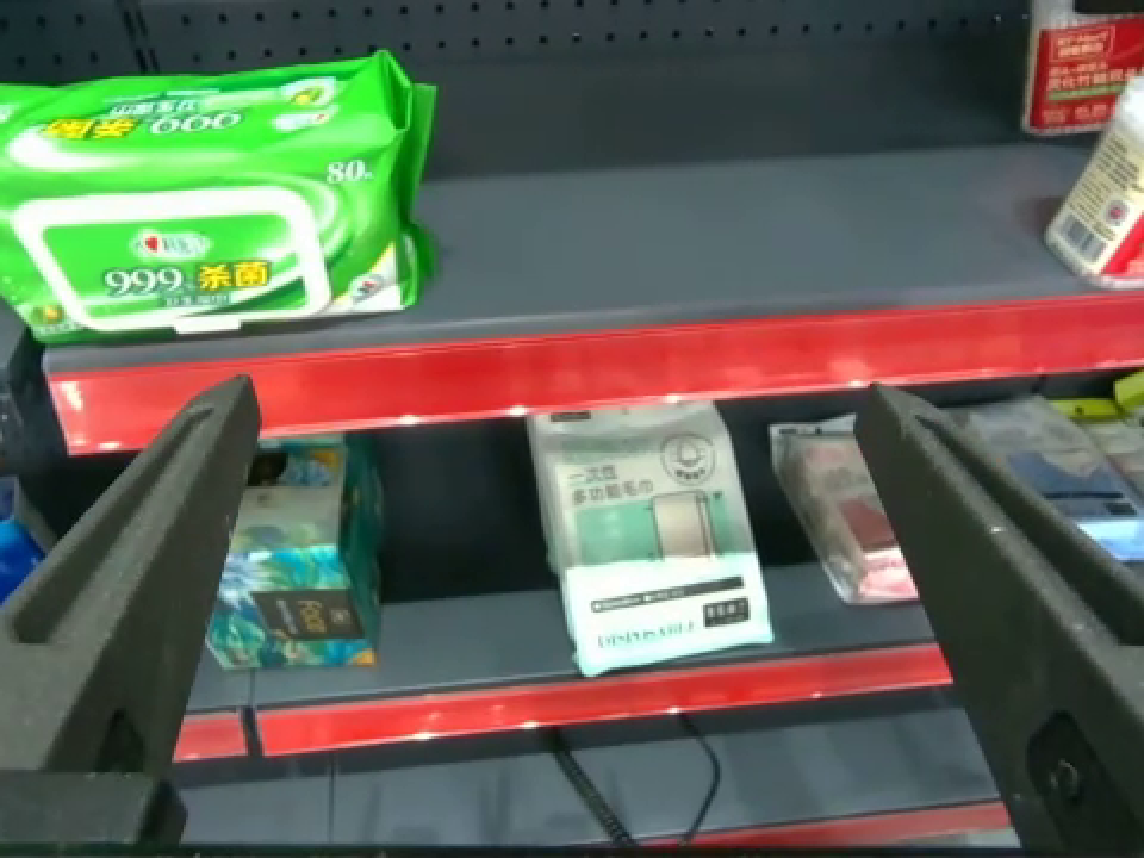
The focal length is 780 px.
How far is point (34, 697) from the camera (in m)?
0.074
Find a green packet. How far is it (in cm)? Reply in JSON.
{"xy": [163, 203], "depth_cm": 30.4}
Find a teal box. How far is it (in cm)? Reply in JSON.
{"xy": [296, 608], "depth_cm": 62.1}
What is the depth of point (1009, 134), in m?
0.489
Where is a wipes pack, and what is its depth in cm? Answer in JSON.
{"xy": [644, 515], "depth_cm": 68.7}
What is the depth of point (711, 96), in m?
0.522
